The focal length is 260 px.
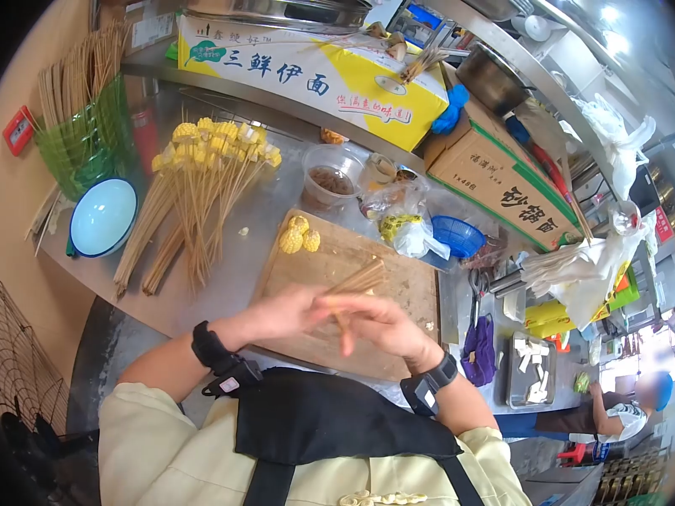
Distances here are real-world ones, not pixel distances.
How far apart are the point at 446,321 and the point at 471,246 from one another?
0.229 meters

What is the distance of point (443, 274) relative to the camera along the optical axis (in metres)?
0.729

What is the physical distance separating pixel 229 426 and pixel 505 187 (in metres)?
0.536

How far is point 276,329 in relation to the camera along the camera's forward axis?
0.289m

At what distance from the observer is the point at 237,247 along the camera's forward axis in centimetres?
56.6

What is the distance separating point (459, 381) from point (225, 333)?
1.009ft

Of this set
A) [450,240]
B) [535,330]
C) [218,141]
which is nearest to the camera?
[218,141]

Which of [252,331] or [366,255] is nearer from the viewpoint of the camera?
[252,331]

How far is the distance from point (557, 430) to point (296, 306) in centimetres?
206.3

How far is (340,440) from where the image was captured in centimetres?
18.1

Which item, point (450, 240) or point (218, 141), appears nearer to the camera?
point (218, 141)

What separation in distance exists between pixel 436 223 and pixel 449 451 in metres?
0.652

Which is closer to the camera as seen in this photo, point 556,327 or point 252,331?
point 252,331

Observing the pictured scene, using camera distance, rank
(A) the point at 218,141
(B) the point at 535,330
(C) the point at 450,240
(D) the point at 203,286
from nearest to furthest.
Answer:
(D) the point at 203,286
(A) the point at 218,141
(C) the point at 450,240
(B) the point at 535,330

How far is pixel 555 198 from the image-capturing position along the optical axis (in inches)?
14.52

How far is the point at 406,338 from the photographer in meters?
0.288

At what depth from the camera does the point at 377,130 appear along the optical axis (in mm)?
423

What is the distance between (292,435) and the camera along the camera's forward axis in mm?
175

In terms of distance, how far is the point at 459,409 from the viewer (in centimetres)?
28.1

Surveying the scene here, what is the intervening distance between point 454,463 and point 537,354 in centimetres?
98.9

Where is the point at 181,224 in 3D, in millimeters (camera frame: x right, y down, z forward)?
(-337, -63, 486)

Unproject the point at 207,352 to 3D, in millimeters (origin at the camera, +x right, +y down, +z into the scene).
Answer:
(-149, 111, 253)

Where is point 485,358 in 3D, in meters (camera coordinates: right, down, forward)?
(0.446, 0.320, 0.651)
